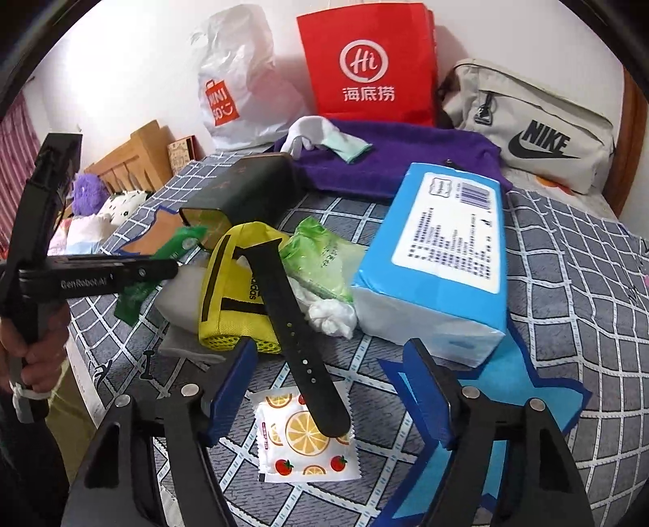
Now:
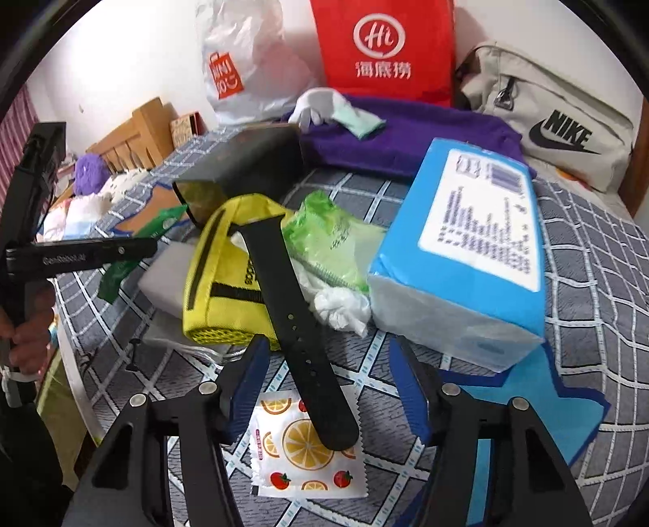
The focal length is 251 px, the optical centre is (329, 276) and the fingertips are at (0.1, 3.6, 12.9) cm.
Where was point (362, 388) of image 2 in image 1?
[352, 383]
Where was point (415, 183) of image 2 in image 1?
[392, 207]
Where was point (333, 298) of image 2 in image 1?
[324, 308]
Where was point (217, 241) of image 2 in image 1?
[224, 262]
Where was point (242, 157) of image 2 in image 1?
[242, 186]
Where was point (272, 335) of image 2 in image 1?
[274, 340]
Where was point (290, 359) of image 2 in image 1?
[290, 361]
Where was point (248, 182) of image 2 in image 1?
[248, 209]
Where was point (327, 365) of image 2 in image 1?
[321, 365]
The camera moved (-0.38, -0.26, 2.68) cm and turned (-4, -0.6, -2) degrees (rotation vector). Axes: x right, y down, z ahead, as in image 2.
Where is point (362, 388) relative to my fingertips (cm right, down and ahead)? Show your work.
In image 1: (352, 383)
Lens distortion: small
Without the rotation = (352, 383) rotated by (4, 0.6, 2) degrees = (351, 364)
Parallax in y = 364 − 388 = -24 px
Pixels from centre = 364 − 276 = 88 px
Depth = (focal length × move down − pixels from centre × move ahead) ÷ parallax = (251 × (-0.26) − 88 × 2.68) ÷ (-24) = (-65.26 − 235.84) ÷ (-24) = -301.1 ÷ (-24) = 12.5 cm
Right of the camera ≈ 1.8 cm
Down from the camera ≈ 6.1 cm
Offset = (right, down, depth) − fingertips = (1.8, 6.1, 12.5) − (0.1, 3.6, 12.9) = (1.7, 2.5, -0.4) cm
If I closed now, would that point be between the fingertips? no
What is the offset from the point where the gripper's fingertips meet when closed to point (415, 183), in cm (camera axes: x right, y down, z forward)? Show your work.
In image 1: (392, 207)
Lens distortion: too large to triangulate
Depth ≈ 13.8 cm
Right of the camera ≈ 5.2 cm
Down from the camera ≈ -5.6 cm
Offset = (right, down, depth) − fingertips = (5.2, -5.6, 13.8) − (0.1, 3.6, 12.9) = (5.1, -9.2, 0.9) cm
If I closed now, would that point be between the fingertips? no
